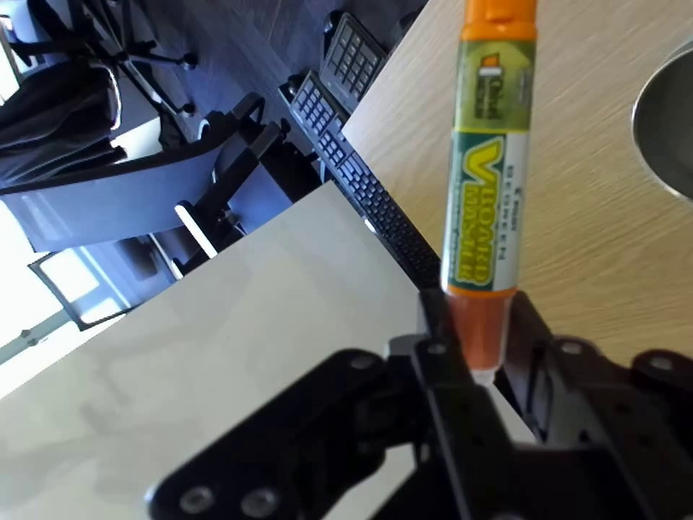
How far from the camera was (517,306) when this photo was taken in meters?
0.152

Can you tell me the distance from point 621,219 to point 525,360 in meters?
0.364

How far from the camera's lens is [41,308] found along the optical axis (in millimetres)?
3357

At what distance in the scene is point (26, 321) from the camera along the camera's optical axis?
3.324 m

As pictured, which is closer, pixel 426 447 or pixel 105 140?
pixel 426 447

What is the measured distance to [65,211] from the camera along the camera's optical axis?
1432 mm

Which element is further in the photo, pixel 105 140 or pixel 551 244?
pixel 105 140

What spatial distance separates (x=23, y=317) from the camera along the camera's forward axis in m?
3.314

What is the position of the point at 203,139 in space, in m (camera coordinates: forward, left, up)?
(1.472, 0.385, 0.329)

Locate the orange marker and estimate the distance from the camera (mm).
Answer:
(489,173), 140 mm

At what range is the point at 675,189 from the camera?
0.919ft

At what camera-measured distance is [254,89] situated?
214.4cm

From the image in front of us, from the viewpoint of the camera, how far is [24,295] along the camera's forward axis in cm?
331.2

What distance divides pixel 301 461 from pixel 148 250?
306.1 centimetres

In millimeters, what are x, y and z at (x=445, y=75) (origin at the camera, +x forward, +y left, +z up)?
(501, -94, 176)

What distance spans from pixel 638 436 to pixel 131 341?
76.6 cm

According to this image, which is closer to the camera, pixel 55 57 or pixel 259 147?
pixel 259 147

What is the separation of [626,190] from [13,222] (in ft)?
4.784
